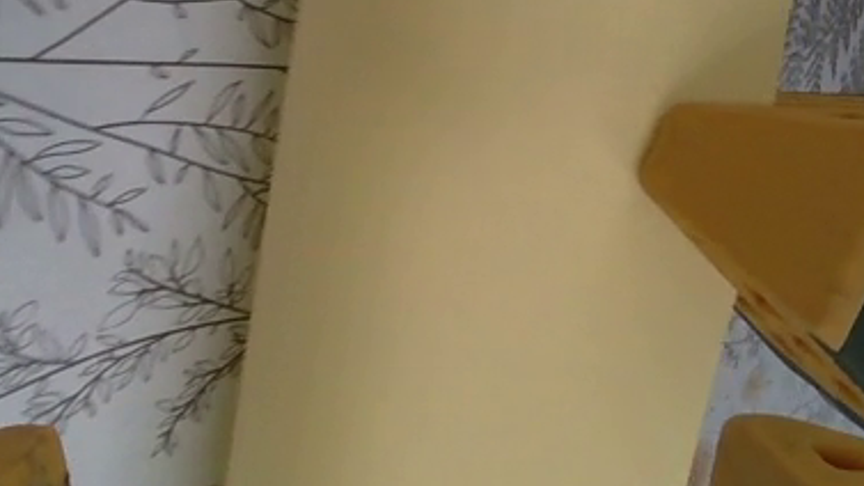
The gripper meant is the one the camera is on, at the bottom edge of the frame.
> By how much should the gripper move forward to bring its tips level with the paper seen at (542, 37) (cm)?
Around 5.7 cm.
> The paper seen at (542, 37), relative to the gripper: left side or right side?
Right.
